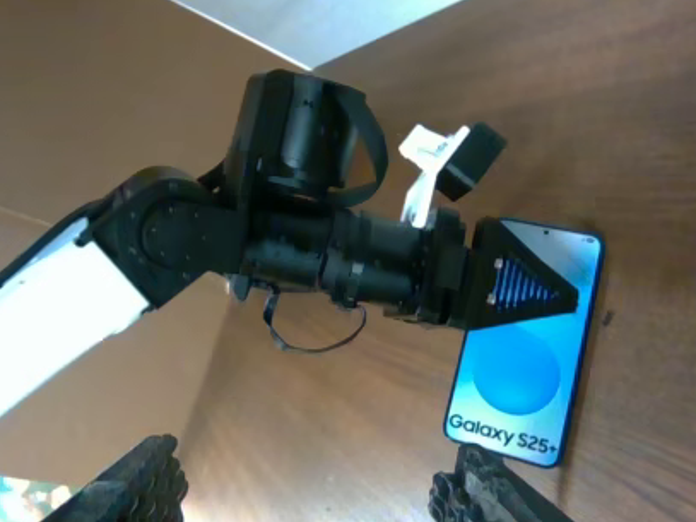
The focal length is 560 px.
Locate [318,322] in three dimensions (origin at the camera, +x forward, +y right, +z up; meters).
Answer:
(0.688, -0.037, -0.076)

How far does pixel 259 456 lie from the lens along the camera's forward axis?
712mm

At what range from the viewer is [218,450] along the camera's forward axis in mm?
821

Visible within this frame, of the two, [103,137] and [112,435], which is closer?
[103,137]

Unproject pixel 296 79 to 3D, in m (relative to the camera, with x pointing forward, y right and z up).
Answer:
(0.312, -0.029, 0.102)

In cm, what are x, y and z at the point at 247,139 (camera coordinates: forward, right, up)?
(31.5, -5.8, 6.9)

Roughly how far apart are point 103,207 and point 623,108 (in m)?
0.363

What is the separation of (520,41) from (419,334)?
29.3cm

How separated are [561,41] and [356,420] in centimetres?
39.7

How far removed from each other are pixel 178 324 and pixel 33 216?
286mm

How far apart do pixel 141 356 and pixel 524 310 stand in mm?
752

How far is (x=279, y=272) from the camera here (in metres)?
0.337

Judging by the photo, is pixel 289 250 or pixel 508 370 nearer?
pixel 289 250

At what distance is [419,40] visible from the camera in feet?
2.304

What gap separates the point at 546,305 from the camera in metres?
0.340

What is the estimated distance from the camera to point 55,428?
0.869m

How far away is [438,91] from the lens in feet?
2.067

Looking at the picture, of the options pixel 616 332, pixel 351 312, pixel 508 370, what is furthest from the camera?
pixel 351 312

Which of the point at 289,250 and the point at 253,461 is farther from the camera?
the point at 253,461

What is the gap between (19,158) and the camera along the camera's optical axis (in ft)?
2.593

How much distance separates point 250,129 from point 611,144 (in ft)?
0.869

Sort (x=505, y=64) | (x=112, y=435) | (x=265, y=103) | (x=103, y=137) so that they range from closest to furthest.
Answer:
(x=265, y=103)
(x=505, y=64)
(x=103, y=137)
(x=112, y=435)

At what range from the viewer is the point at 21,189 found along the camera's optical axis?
31.39 inches
